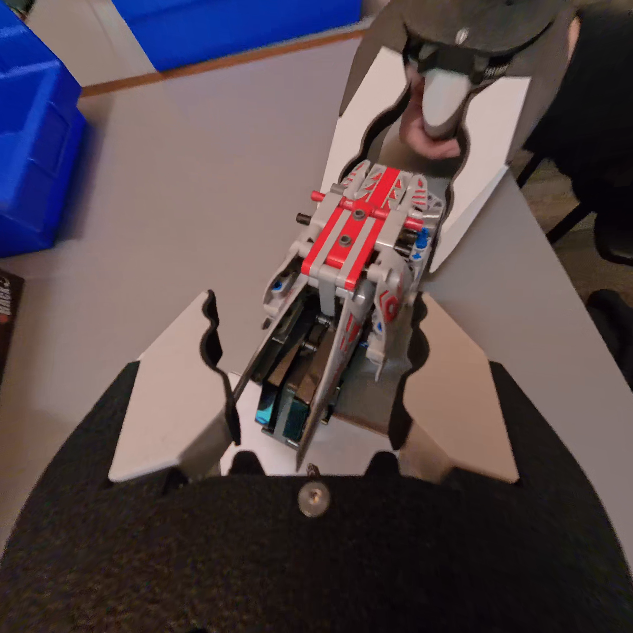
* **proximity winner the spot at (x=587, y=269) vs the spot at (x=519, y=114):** spot at (x=519, y=114)
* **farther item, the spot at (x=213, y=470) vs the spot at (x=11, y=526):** spot at (x=11, y=526)
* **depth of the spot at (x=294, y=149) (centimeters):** 26.9
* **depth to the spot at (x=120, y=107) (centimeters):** 32.4
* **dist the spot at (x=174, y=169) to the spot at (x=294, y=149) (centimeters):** 12.6
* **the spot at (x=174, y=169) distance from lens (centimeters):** 27.6
